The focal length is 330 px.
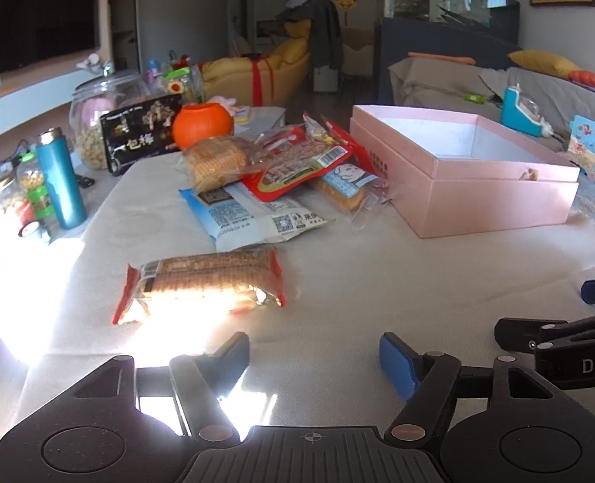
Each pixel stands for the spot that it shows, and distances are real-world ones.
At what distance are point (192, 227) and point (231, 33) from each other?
19.454 feet

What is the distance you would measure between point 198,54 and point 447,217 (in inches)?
183.00

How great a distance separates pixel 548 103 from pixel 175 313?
1732 millimetres

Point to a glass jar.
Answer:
(93, 121)

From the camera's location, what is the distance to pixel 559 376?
0.09 m

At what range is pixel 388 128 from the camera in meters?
0.28

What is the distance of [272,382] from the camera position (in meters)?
0.15

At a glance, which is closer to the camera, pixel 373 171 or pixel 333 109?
pixel 373 171

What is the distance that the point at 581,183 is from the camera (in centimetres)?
55.7

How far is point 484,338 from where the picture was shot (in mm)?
161

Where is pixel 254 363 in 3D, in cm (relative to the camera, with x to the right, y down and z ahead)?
(-2.3, 6.2, 15.7)

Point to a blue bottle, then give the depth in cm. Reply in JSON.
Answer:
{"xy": [60, 179], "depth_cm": 47.3}

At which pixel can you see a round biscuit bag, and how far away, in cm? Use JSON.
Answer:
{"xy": [215, 162], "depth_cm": 28.5}

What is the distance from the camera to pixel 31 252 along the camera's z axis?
0.44m

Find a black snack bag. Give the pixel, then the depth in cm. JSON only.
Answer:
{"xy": [145, 134], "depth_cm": 74.3}

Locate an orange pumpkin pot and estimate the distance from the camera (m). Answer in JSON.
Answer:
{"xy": [202, 123], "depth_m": 0.708}

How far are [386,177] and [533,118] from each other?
3.506ft

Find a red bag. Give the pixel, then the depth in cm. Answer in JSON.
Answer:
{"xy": [302, 164], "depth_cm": 29.2}

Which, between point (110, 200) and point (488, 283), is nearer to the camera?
point (488, 283)

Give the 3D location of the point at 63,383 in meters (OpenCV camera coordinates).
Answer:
(-0.135, 0.078, 0.137)

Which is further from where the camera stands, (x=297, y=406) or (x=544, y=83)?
(x=544, y=83)

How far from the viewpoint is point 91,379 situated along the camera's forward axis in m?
0.07

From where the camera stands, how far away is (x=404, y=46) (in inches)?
65.95
